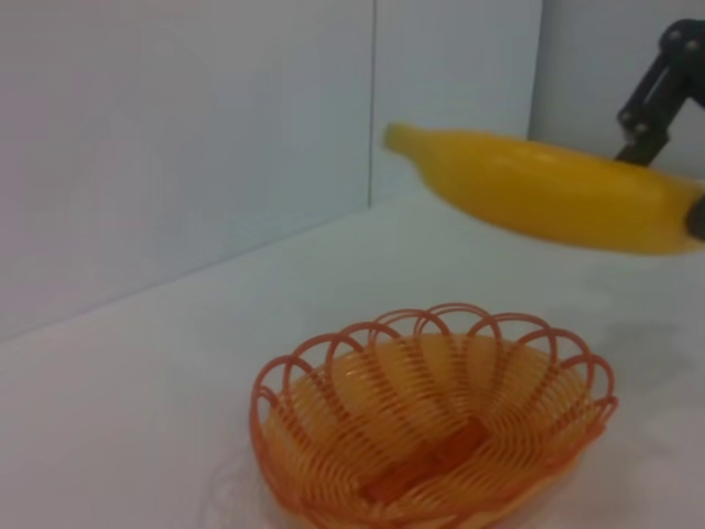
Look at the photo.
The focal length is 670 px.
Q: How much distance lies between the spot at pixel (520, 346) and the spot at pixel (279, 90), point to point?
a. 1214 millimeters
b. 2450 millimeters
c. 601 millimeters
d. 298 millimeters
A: d
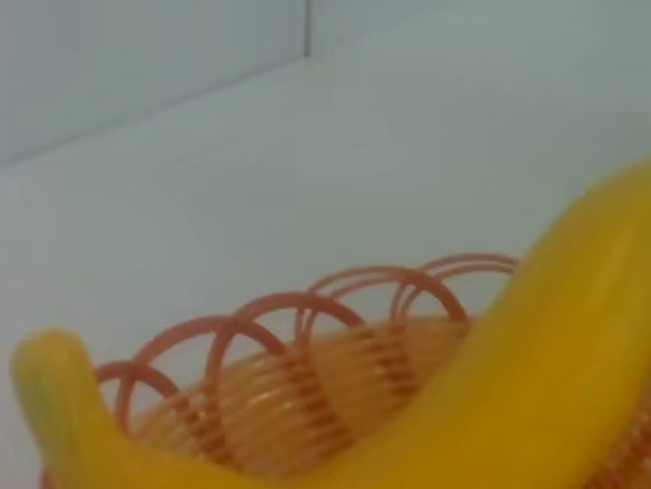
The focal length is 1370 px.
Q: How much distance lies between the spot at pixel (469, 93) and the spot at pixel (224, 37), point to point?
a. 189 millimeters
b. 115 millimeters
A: b
